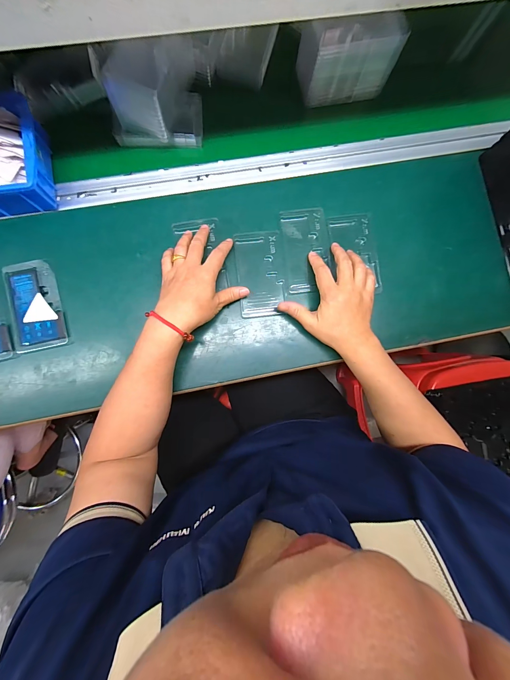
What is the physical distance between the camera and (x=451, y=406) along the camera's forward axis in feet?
2.080

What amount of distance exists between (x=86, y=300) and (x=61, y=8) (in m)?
0.293

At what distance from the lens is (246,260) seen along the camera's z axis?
420 millimetres

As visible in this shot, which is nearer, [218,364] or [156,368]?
[156,368]

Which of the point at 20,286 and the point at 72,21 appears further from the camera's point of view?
the point at 20,286

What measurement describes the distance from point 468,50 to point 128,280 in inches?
36.94

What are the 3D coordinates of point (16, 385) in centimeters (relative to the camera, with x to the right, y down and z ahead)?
(-33.9, 6.5, 39.5)

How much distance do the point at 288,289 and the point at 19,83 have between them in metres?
0.482

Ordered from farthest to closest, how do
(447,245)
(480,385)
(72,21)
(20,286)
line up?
(480,385), (447,245), (20,286), (72,21)

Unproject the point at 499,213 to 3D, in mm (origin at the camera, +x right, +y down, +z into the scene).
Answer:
(392, -203, 445)

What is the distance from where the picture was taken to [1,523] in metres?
0.631

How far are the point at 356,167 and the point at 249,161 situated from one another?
0.174 meters

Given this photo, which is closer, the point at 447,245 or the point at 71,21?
the point at 71,21

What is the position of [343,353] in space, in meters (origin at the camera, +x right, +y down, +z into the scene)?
(0.125, 0.019, 0.392)

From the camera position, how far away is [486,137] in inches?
16.82

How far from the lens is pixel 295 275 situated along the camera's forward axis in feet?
1.395

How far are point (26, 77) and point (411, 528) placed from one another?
68.8 cm

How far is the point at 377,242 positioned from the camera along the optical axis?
17.11 inches

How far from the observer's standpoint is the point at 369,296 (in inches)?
15.68

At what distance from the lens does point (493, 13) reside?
592 millimetres

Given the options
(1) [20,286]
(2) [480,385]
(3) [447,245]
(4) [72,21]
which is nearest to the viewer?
(4) [72,21]

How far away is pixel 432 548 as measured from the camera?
0.563 feet

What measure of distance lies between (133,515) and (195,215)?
398mm
